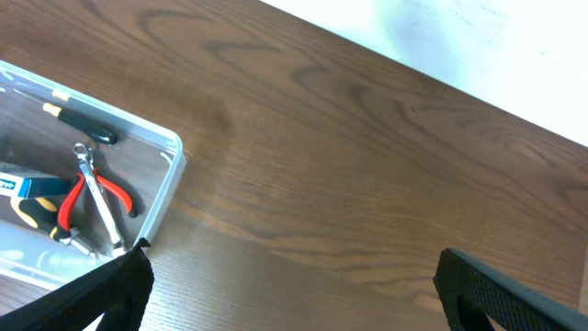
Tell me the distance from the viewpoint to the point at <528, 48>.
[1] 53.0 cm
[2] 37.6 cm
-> [2] 37.6 cm
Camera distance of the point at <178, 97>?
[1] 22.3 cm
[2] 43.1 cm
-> [2] 43.1 cm
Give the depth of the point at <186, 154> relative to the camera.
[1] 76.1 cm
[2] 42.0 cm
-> [2] 42.0 cm
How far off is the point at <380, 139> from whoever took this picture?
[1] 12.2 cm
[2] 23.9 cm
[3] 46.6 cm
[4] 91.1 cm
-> [3] 46.6 cm
